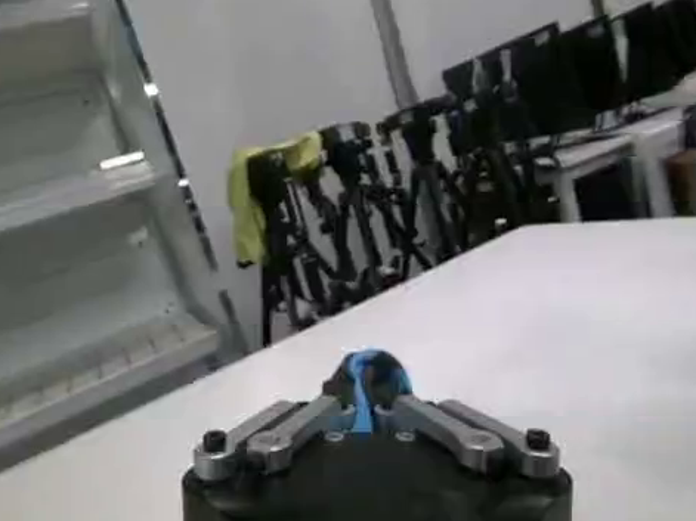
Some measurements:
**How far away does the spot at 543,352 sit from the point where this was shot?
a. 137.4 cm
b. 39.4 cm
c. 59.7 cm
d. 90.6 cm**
b. 39.4 cm

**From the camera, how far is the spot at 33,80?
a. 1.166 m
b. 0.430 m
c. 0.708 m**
a. 1.166 m

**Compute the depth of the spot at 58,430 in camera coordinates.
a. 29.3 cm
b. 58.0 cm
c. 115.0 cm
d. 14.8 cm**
c. 115.0 cm

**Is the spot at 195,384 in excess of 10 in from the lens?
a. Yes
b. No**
a. Yes

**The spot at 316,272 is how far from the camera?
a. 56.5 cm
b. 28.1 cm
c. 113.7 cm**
c. 113.7 cm

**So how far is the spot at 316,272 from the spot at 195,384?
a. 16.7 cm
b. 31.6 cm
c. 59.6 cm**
c. 59.6 cm

